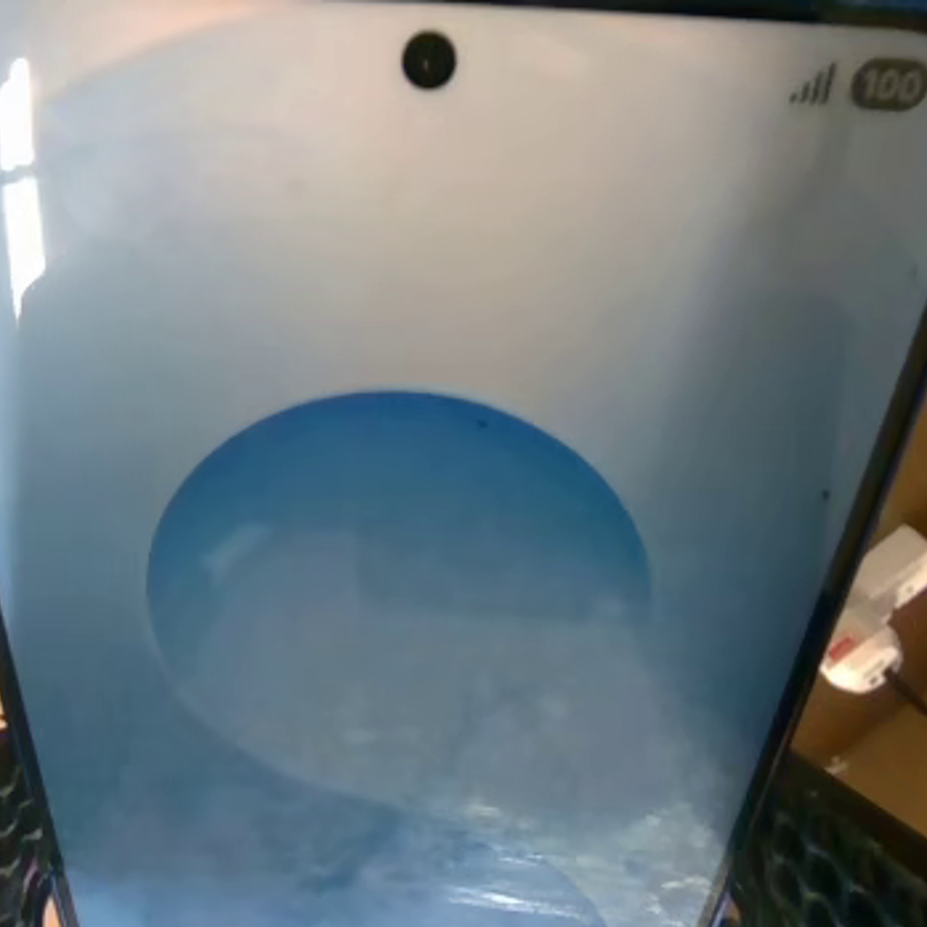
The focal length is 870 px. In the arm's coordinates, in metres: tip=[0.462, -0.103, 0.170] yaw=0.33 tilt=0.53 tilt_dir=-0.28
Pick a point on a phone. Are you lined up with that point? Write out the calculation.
Phone: pixel (426, 301)
Spot straight below the gripper: (400, 784)
Gap right in the picture ≈ 0.005 m
Gap up in the picture ≈ 0.057 m
Picture right, in the arm's axes = (cos(yaw), sin(yaw)) = (cos(0.33), sin(0.33)) = (0.946, 0.324)
Picture up, in the arm's axes = (-sin(yaw), cos(yaw)) = (-0.324, 0.946)
Move = gap right × picture right + gap up × picture up = 0.005 × (0.946, 0.324) + 0.057 × (-0.324, 0.946) = (-0.014, 0.056) m
Target = tip + move = (0.462, -0.103) + (-0.014, 0.056) = (0.448, -0.047) m
Distance to move = √((-0.014)² + 0.056²) = 0.058 m
Lined up (within 0.02 m)? 0.058 ≥ 0.02, so no
